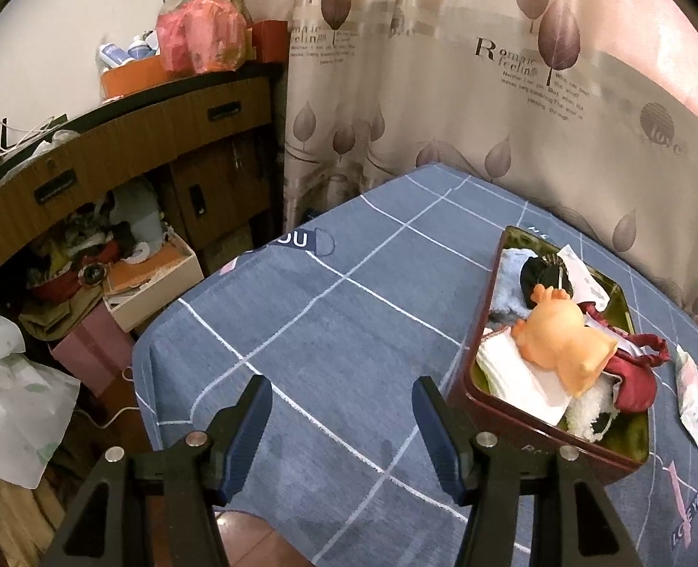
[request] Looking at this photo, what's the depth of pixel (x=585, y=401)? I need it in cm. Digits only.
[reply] 15.2
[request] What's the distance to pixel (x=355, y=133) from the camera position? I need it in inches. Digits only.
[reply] 25.7
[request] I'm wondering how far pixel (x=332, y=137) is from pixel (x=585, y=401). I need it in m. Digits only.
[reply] 0.679
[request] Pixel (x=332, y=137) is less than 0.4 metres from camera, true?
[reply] no
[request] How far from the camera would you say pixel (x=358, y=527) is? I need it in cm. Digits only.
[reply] 12.1
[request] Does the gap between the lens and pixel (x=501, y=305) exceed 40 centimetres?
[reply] no
